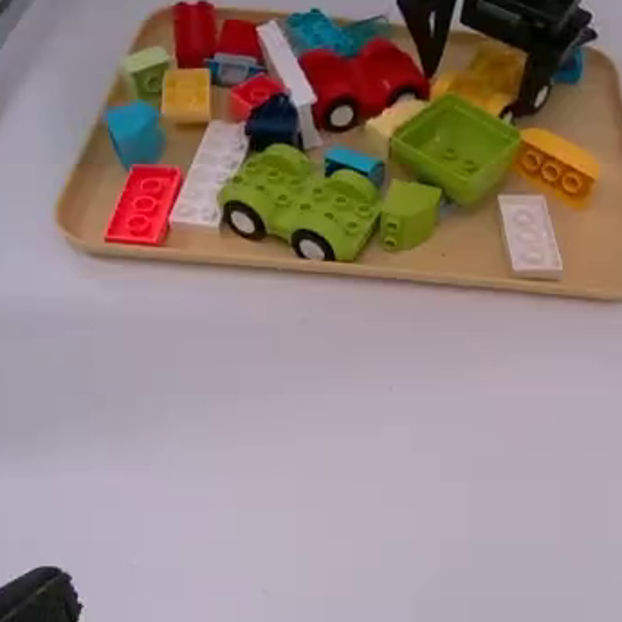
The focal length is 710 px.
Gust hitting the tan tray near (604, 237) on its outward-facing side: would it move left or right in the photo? left
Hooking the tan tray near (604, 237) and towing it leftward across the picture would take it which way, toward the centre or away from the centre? toward the centre
